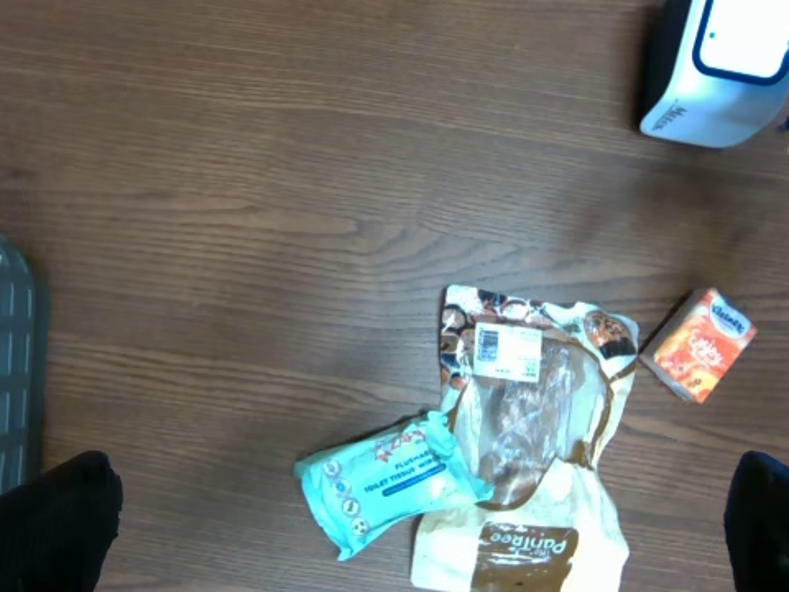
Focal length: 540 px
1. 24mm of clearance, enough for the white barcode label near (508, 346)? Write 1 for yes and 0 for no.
0
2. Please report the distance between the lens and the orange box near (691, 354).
402mm
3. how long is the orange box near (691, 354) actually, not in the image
78mm
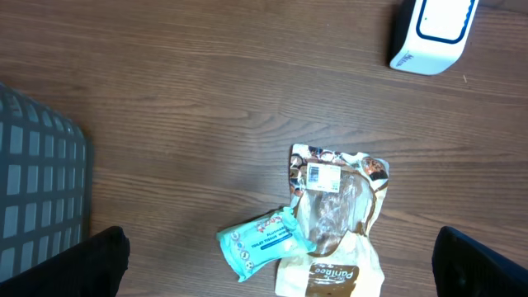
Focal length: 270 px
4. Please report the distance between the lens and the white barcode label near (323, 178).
399mm
